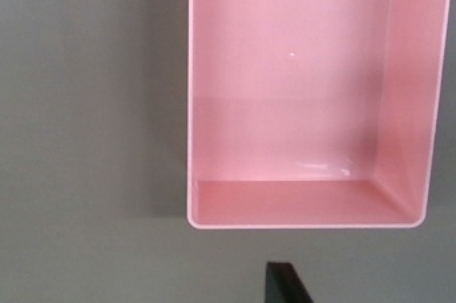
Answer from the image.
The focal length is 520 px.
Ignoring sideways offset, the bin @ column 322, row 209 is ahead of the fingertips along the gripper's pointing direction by 37cm.
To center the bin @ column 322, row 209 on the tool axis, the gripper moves 20cm right and 12cm down.
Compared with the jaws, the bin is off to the right.
